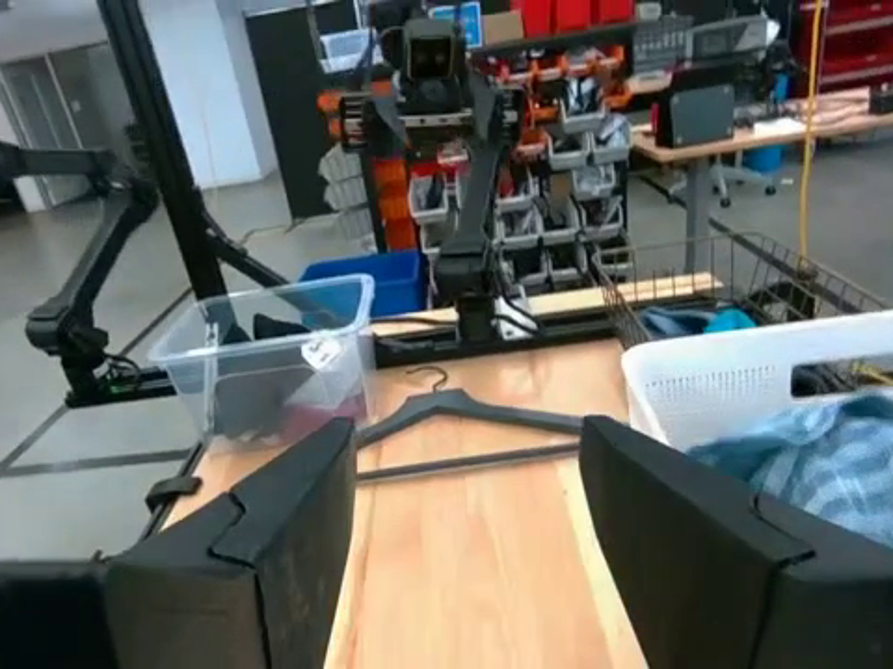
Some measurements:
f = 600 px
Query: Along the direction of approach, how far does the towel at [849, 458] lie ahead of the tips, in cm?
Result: 13.1
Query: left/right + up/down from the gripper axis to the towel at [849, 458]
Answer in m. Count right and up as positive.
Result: (0.183, -0.085)
